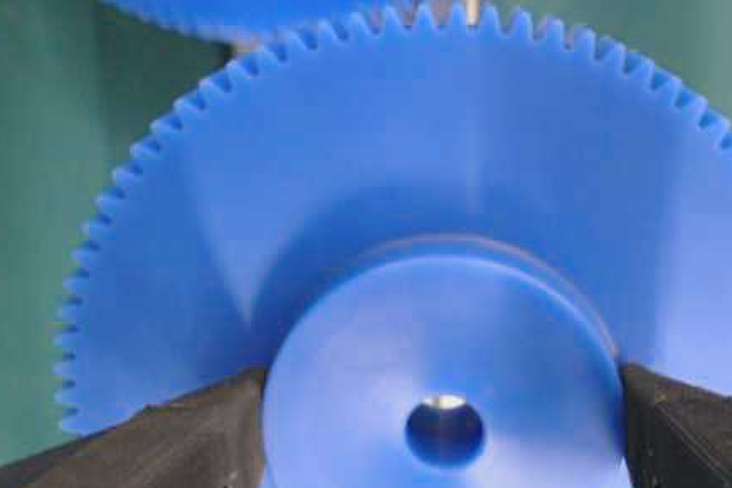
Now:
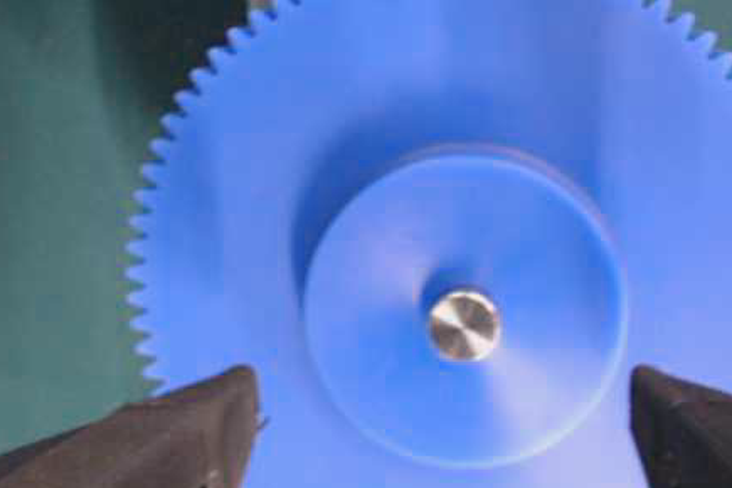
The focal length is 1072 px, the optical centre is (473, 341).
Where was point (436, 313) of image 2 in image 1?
moved
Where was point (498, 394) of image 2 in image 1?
moved
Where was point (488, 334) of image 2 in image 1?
moved
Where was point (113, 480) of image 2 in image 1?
on the gripper
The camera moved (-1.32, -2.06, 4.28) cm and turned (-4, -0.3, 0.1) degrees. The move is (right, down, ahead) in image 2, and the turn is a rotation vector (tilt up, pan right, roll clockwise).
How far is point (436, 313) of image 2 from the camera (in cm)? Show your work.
Same point in image 1: it moved, so can't triangulate
Depth by eye ~ 17.5 cm
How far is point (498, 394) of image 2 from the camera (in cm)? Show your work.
Same point in image 1: it moved, so can't triangulate
Depth by eye ~ 18.5 cm
